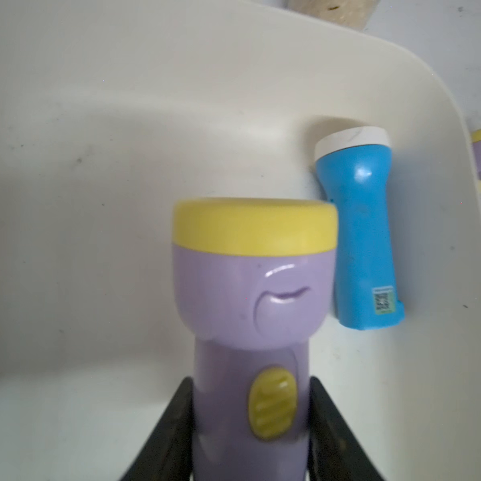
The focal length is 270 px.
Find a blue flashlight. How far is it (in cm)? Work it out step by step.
Pixel: (359, 233)
Endpoints: (351, 128), (366, 329)
Size in pixels = √((366 − 351)² + (329 − 128)²) = 202 px
Actual size ≈ 11.4 cm
Distance = focal length × actual size ÷ size in pixels = 270 × 11.4 ÷ 202 = 15.2 cm
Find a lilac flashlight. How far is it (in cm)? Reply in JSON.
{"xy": [253, 292], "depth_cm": 6.1}
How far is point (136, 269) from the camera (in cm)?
15.6
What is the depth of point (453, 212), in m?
0.150
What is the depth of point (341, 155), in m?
0.166
